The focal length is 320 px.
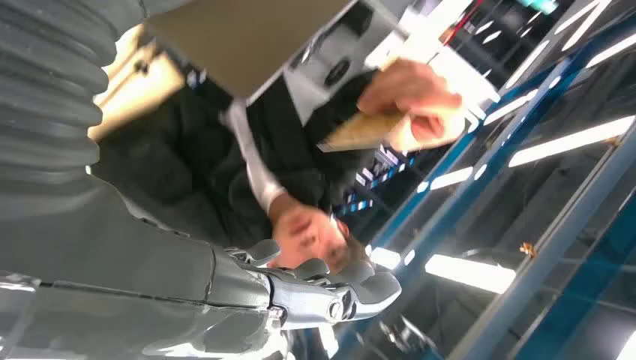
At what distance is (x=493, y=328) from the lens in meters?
2.17

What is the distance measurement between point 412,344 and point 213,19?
6.994 feet

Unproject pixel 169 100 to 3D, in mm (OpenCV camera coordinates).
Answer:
(-302, -171, 659)

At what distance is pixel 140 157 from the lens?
23.23 inches

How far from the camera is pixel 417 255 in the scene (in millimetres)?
3883

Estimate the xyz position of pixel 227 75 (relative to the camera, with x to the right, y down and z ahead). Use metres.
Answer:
(-0.105, -0.128, 0.379)

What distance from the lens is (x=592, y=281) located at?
196.5 centimetres

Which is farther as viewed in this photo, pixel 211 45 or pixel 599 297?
pixel 599 297

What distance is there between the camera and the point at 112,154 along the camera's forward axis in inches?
22.55

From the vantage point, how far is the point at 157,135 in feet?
2.03

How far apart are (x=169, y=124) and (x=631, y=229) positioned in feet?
8.34

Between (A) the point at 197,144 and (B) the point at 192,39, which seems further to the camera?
(A) the point at 197,144

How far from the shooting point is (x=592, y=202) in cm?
219.3

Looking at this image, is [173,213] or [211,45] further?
[173,213]

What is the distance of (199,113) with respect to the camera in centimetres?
70.8

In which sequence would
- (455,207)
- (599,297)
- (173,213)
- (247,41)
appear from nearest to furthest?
1. (247,41)
2. (173,213)
3. (599,297)
4. (455,207)

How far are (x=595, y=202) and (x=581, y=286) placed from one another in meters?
0.61

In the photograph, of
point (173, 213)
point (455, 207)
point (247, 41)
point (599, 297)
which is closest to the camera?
point (247, 41)

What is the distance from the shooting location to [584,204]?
219.8cm

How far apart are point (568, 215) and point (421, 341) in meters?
1.35

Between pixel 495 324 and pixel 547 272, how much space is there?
0.51 m

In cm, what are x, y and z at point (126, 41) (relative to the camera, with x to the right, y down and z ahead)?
(-29.1, -21.8, 48.9)

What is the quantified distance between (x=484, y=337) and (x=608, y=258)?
893 mm
